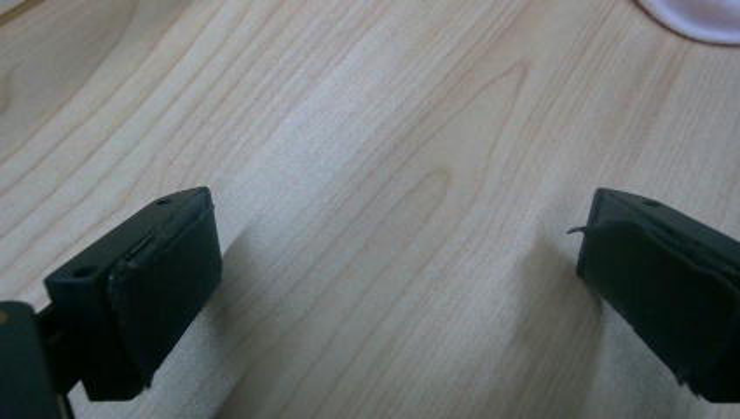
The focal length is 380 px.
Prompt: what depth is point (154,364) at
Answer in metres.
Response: roughly 0.063 metres

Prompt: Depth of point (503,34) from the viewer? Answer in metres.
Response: roughly 0.128 metres

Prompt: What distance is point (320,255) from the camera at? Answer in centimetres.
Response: roughly 9.8 centimetres

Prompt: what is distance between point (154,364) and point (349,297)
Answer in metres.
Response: roughly 0.044 metres

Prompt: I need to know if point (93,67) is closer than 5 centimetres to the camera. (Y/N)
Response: N

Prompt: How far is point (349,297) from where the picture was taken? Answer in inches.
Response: roughly 3.7 inches

